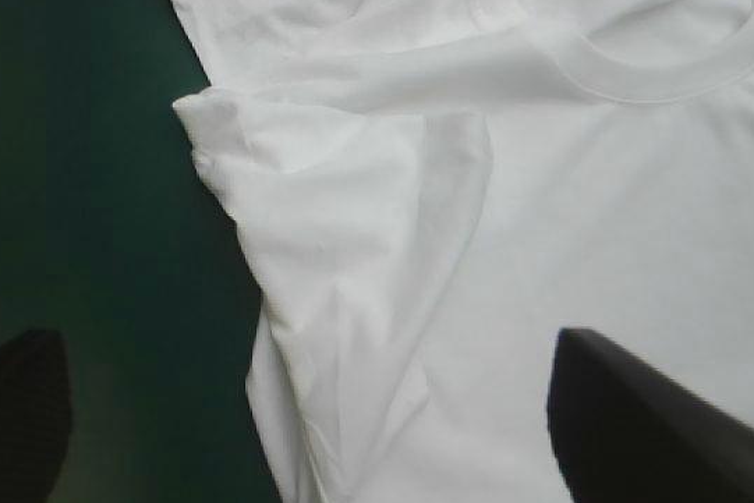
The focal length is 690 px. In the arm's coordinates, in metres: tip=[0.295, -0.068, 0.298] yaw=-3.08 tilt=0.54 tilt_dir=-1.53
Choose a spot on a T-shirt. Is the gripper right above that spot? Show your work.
T-shirt: pixel (503, 153)
Spot straight below the gripper: (309, 341)
Error right in the image ~ 0.099 m
Error up in the image ~ 0.088 m
Image right, in the arm's axes = (cos(yaw), sin(yaw)) = (cos(-3.08), sin(-3.08)) = (-0.998, -0.062)
Image up, in the arm's axes = (-sin(yaw), cos(yaw)) = (0.062, -0.998)
Move = error right * image right + error up * image up = 0.099 * (-0.998, -0.062) + 0.088 * (0.062, -0.998) = (-0.093, -0.094) m
Goal = tip + move = (0.295, -0.068) + (-0.093, -0.094) = (0.202, -0.162) m
Length of the move = sqrt((-0.093)**2 + (-0.094)**2) = 0.132 m
Lined up (within 0.02 m)? 0.132 >= 0.02, so no
